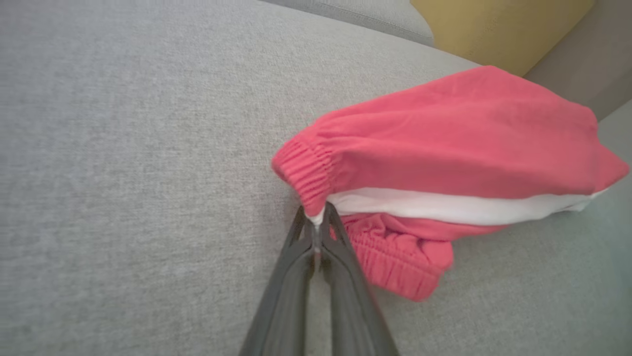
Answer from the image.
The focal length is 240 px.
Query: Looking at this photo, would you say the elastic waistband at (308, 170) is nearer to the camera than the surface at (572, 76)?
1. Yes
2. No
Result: 1
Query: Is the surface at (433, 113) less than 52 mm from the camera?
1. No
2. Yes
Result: 1
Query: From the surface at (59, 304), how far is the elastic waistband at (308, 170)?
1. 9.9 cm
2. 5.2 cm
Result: 1
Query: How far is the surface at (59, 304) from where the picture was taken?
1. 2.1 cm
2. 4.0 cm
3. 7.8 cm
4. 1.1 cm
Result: 3
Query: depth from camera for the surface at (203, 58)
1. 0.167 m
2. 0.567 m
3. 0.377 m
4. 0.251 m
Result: 1
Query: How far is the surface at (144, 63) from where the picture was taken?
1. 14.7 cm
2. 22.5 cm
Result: 1
